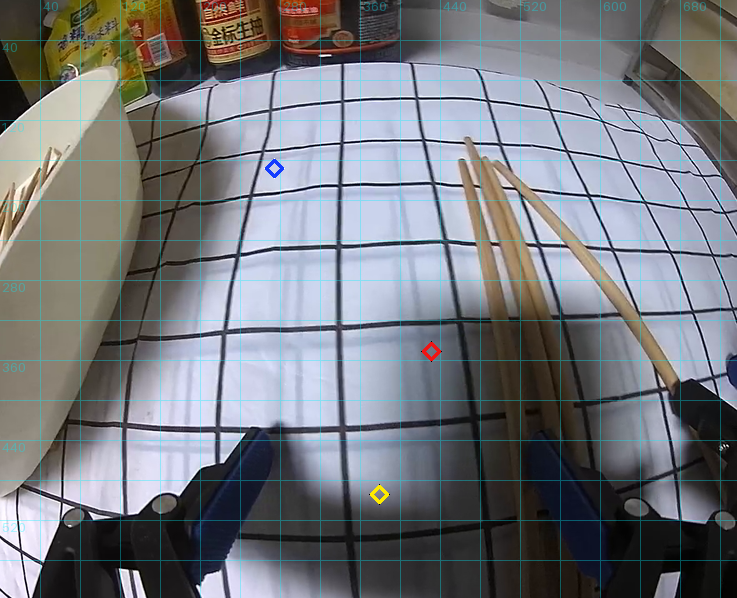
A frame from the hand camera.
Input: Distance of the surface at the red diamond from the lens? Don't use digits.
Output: Thirteen centimetres
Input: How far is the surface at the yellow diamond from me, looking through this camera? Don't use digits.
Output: Eleven centimetres
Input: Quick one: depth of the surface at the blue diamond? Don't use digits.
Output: Eighteen centimetres
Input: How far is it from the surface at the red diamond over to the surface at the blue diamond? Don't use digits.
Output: Thirteen centimetres
